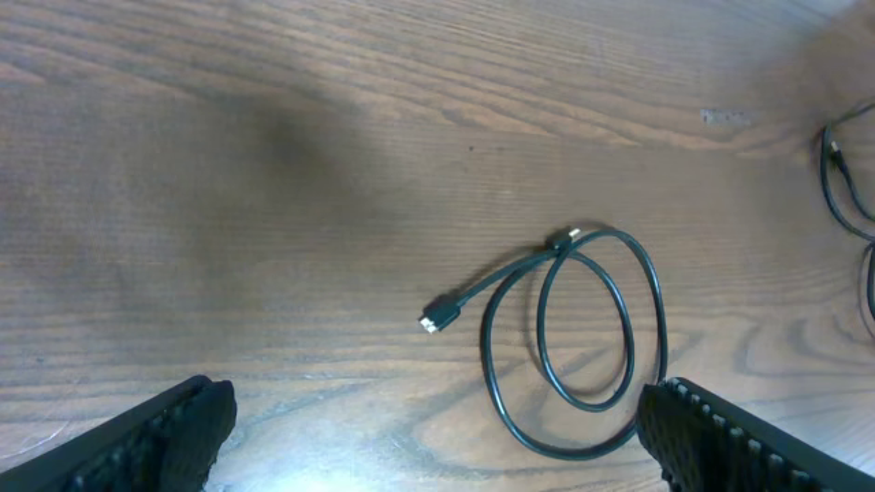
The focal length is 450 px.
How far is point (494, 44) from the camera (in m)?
0.376
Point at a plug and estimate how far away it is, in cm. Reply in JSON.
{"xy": [442, 312], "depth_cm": 29.5}
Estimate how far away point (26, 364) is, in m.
0.213
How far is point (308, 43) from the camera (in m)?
0.309
